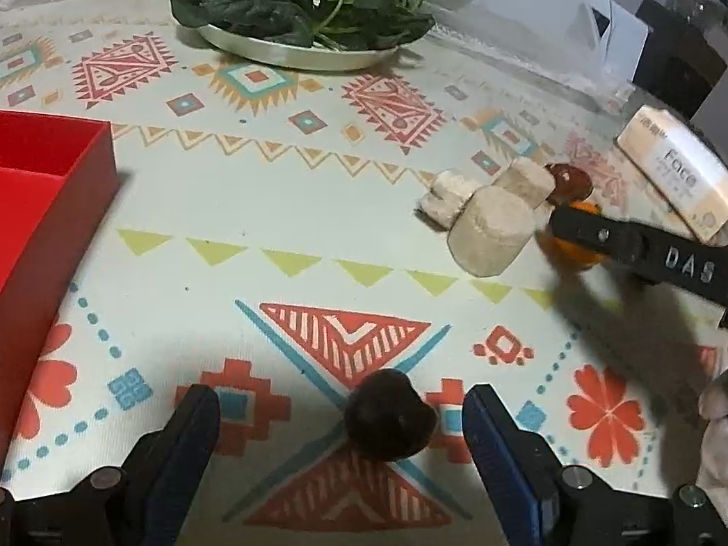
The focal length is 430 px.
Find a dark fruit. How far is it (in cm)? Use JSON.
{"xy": [386, 424], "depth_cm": 11.7}
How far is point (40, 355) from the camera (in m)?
0.12
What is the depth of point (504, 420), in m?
0.10
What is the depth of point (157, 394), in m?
0.12
